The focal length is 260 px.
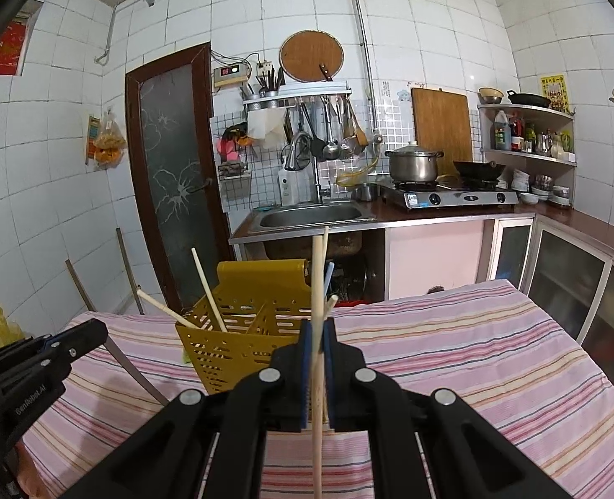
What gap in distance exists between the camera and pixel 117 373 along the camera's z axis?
0.31 metres

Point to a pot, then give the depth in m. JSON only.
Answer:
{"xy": [413, 165], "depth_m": 1.067}

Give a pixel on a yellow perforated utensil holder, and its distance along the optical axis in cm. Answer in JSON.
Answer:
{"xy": [248, 339], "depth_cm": 22.1}

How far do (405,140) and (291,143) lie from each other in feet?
2.28

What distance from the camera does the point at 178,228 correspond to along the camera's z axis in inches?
61.96

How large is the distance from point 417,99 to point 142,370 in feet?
5.76

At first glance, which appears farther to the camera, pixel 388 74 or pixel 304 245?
pixel 388 74

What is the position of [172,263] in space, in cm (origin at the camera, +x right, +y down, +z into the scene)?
(-96.0, 9.4, 166.1)

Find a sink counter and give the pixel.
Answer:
(315, 218)

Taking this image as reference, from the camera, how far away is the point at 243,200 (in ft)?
4.93

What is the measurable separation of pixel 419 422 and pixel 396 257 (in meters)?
1.06

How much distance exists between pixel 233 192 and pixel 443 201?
1.15 m

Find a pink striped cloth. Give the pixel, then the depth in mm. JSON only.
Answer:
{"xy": [482, 360], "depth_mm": 272}

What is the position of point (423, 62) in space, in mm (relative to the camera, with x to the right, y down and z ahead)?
(732, -1217, 1215)

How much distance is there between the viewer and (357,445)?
206 millimetres

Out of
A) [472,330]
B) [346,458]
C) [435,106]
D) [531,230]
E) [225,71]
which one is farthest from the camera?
[435,106]

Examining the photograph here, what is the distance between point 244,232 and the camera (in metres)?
1.03

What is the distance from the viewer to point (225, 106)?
1299 mm

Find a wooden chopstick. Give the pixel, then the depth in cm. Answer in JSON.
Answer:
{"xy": [318, 402], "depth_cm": 10.5}

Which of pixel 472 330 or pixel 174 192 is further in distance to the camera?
pixel 174 192

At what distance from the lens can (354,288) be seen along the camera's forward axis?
144.1cm

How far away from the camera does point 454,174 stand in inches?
55.96
